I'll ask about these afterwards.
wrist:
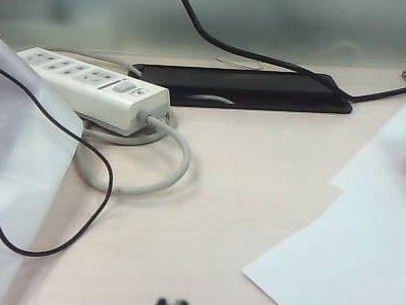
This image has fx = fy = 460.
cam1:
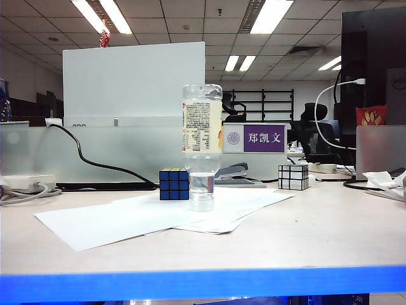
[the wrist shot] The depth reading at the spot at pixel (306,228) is 35 centimeters.
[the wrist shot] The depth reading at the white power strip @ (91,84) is 45 centimeters.
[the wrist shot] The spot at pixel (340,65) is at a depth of 64 centimeters.
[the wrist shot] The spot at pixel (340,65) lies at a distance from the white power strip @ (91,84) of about 36 centimeters.
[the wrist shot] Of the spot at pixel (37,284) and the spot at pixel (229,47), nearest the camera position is the spot at pixel (37,284).
